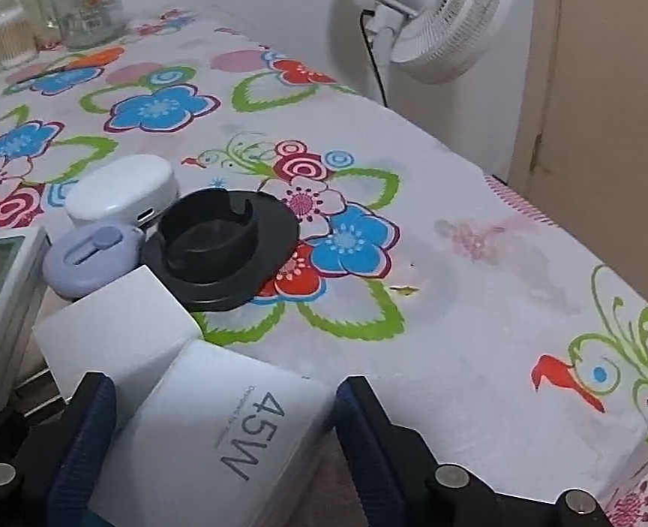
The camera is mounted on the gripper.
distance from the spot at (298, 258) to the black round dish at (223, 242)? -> 3.1 cm
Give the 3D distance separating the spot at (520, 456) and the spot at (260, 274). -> 11.2 cm
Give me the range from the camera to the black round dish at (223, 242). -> 18.0 cm
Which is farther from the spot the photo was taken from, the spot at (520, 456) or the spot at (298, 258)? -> the spot at (298, 258)
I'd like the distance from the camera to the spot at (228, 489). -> 9.8 cm
